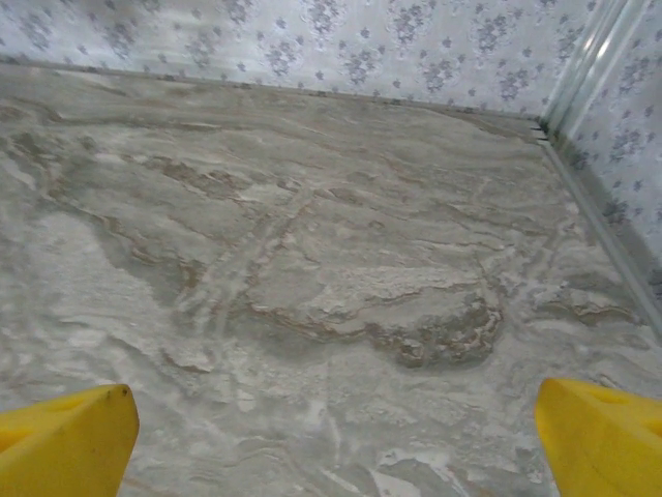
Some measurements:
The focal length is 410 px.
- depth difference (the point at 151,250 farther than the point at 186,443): 0.105 metres
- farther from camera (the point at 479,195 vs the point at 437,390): the point at 479,195
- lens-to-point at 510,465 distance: 0.252 metres
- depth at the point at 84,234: 0.354 metres
